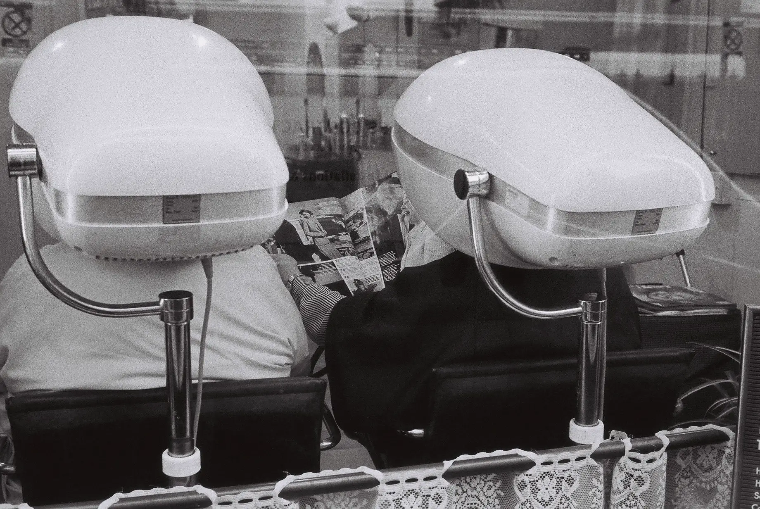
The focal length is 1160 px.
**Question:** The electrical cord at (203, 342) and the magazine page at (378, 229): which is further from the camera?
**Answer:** the magazine page

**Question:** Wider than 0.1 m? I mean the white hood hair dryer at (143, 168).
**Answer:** yes

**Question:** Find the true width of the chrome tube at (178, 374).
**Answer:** 0.04 m

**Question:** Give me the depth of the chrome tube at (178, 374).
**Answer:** 1.70 m

